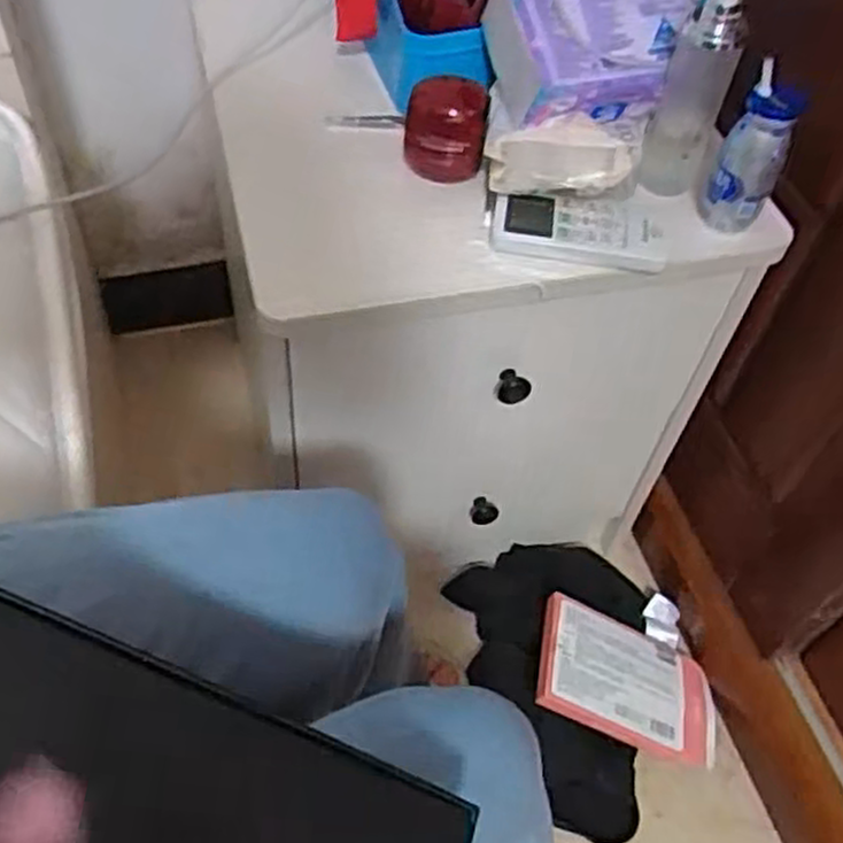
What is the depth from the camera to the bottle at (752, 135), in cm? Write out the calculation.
Edge pixels: (788, 84), (715, 230)
Physical span parallel to the image plane: about 11.2 cm
Span in pixels = sqrt((788 - 715)^2 + (230 - 84)^2) = 163 px
Focal length: about 880 px
Depth = focal length * physical span / span in pixels = 880 * 11.2 / 163 = 60.5 cm
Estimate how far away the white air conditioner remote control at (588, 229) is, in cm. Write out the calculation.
Edge pixels: (489, 221), (665, 241)
Physical span parallel to the image plane: about 12.5 cm
Span in pixels = sqrt((665 - 489)^2 + (241 - 221)^2) = 177 px
Depth = focal length * physical span / span in pixels = 880 * 12.5 / 177 = 62.1 cm
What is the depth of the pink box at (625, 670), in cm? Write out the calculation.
Edge pixels: (541, 648), (716, 719)
Physical span parallel to the image plane: about 19.1 cm
Span in pixels = sqrt((716 - 541)^2 + (719 - 648)^2) = 189 px
Depth = focal length * physical span / span in pixels = 880 * 19.1 / 189 = 88.9 cm
